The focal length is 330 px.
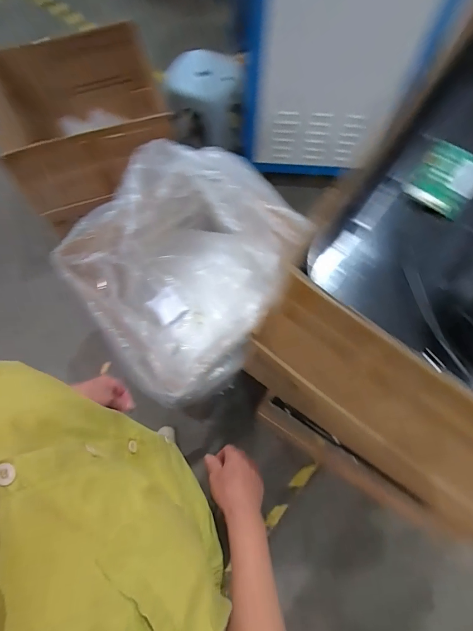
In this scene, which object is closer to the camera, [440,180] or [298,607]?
[440,180]

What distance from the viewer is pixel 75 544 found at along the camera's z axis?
0.628 feet

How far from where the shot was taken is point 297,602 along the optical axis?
103.8cm

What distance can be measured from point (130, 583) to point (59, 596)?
4.1cm

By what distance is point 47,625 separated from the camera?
0.155 metres

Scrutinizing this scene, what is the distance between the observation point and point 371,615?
121.8 cm

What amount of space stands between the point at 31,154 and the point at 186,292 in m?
0.690

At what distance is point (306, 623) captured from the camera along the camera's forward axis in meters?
1.003

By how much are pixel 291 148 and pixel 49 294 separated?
1262 mm

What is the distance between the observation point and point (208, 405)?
4.249 ft

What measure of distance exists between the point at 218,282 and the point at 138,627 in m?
1.008

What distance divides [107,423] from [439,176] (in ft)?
1.468

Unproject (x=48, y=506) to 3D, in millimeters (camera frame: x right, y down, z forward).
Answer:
(-112, 113, 198)

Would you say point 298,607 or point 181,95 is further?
point 181,95

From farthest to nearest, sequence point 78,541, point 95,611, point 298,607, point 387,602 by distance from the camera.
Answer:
point 387,602
point 298,607
point 78,541
point 95,611

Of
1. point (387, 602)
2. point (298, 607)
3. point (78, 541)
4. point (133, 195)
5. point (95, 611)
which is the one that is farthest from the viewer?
point (387, 602)

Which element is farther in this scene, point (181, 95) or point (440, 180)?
point (181, 95)

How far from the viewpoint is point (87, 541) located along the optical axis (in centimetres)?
19.7

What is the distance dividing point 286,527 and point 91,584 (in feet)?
3.794

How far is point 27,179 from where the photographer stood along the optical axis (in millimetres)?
1197

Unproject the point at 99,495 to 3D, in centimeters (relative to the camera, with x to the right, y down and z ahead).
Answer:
(-9.4, 12.3, 22.9)

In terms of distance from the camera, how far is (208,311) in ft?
3.716

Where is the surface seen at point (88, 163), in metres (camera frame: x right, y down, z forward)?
(-0.512, -0.526, 1.160)
